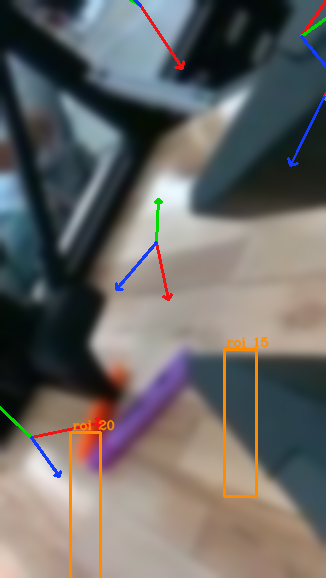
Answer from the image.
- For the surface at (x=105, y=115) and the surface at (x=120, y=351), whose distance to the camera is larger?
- The surface at (x=105, y=115) is the more distant one.
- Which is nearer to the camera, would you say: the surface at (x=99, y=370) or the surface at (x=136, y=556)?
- The surface at (x=136, y=556), I think.
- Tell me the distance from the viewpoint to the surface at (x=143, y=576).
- Estimated at 15.4 inches.
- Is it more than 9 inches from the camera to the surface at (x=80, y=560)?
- Yep
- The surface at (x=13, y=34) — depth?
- It's 29.1 inches away.
